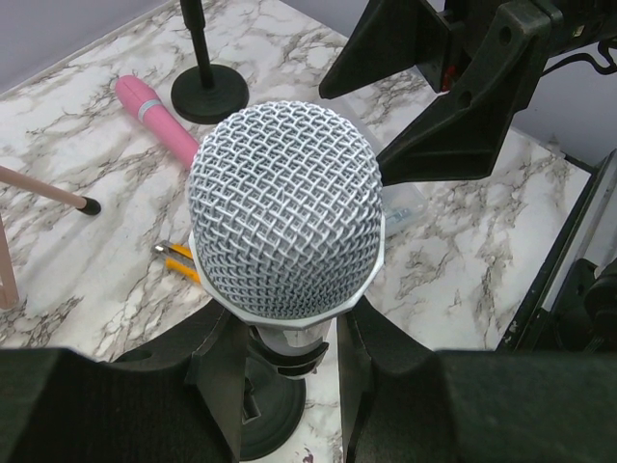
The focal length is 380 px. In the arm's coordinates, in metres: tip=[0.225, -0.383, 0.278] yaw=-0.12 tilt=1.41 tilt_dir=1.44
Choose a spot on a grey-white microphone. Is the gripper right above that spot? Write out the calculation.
Grey-white microphone: at (286, 207)
Where the gripper would land: (294, 284)
Error right in the image ≈ -0.003 m
Error up in the image ≈ -0.012 m (measured in the arm's xy plane; from this camera angle, the point appears above the landing spot)
Image right, in the arm's axes = (cos(yaw), sin(yaw)) = (cos(-0.12), sin(-0.12)) = (0.993, -0.120)
Image up, in the arm's axes = (-sin(yaw), cos(yaw)) = (0.120, 0.993)
Move = error right × image right + error up × image up = -0.003 × (0.993, -0.120) + (-0.012) × (0.120, 0.993) = (-0.004, -0.012) m
Goal = tip + move = (0.225, -0.383) + (-0.004, -0.012) = (0.221, -0.395) m
Distance to move = √((-0.004)² + (-0.012)²) = 0.013 m
Lined up (within 0.02 m)? 0.013 < 0.02, so yes
